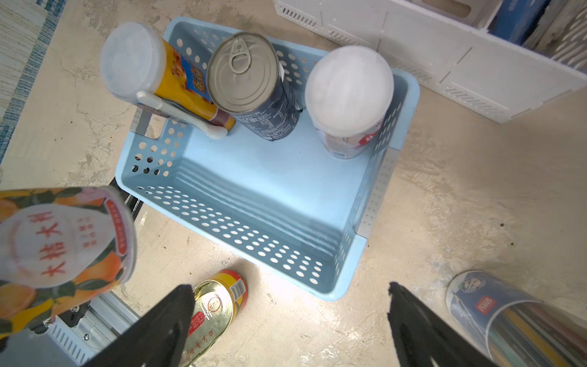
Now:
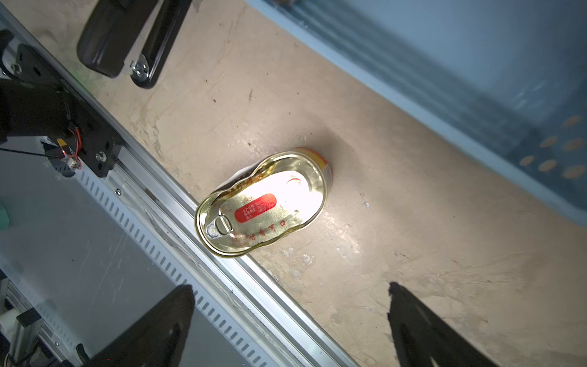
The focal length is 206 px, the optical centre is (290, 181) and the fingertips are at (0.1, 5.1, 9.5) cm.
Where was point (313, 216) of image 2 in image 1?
[228, 323]
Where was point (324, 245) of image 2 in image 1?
[253, 343]
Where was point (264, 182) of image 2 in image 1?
[195, 304]
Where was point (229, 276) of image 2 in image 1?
out of view
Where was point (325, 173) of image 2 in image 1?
[234, 288]
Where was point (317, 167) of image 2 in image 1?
[226, 286]
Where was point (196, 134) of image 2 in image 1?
[153, 273]
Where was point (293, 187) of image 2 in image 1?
[213, 304]
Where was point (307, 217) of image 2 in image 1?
[225, 324]
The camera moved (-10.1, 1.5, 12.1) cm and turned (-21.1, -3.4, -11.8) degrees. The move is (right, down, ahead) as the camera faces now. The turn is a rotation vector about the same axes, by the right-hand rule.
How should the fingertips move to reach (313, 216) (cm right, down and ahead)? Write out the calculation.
In image 1: (228, 323)
Lens distortion: small
With the camera's turn undone = (228, 323) rotated by (21.1, 3.4, 11.8) degrees = (233, 218)
Shift in x = 233 − 313 = -80 px
Pixels from centre = 233 − 290 = -57 px
Depth = (focal length × move right − pixels from centre × move ahead) / shift = (206 × (-10.1) − (-57) × 12.1) / (-80) = (-2080.6 − (-689.7)) / (-80) = -1390.9 / (-80) = 17.4 cm
Right of the camera ≈ 2.0 cm
Down from the camera ≈ 2.7 cm
From the fingertips = (right, down, depth) − fingertips = (2.0, 2.7, 17.4) − (0.1, 5.1, 9.5) = (1.9, -2.4, 7.9) cm
Would the fingertips close on that exact spot? no
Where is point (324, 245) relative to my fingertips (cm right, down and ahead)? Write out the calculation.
In image 1: (253, 343)
Lens distortion: small
With the camera's turn undone = (253, 343) rotated by (21.1, 3.4, 11.8) degrees = (251, 236)
Shift in x = 251 − 324 = -73 px
Pixels from centre = 251 − 290 = -39 px
Depth = (focal length × move right − pixels from centre × move ahead) / shift = (206 × (-10.1) − (-39) × 12.1) / (-73) = (-2080.6 − (-471.9)) / (-73) = -1608.7 / (-73) = 22.0 cm
Right of the camera ≈ 3.7 cm
Down from the camera ≈ 6.4 cm
From the fingertips = (right, down, depth) − fingertips = (3.7, 6.4, 22.0) − (0.1, 5.1, 9.5) = (3.6, 1.3, 12.5) cm
Would the fingertips close on that exact spot? no
